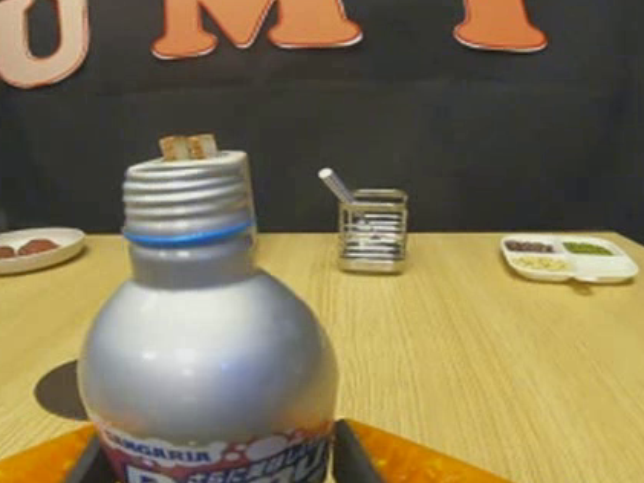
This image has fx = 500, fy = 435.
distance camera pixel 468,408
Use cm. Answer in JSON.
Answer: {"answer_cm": 28.6}
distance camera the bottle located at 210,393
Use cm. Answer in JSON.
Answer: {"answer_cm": 10.5}
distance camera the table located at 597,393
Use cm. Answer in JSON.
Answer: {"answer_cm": 28.5}
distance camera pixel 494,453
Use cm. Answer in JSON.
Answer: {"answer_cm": 24.0}
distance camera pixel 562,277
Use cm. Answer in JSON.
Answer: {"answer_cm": 50.5}
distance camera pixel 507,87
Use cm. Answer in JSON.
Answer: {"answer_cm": 89.0}
